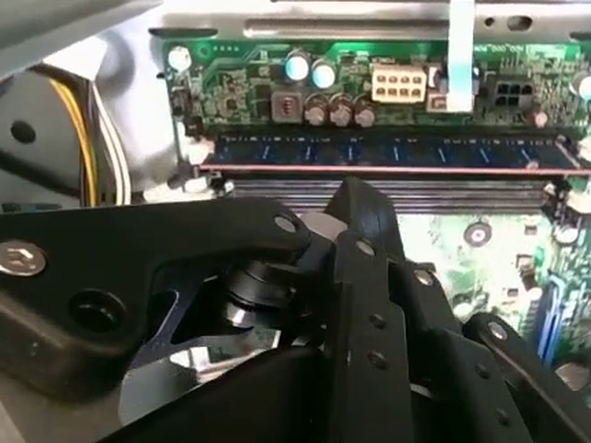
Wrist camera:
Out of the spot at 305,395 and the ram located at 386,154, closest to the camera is the spot at 305,395.
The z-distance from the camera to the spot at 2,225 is 76 millimetres.
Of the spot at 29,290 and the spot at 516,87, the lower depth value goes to the spot at 29,290.
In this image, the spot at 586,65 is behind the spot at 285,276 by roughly 85 millimetres.
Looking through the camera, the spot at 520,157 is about 185 millimetres away.
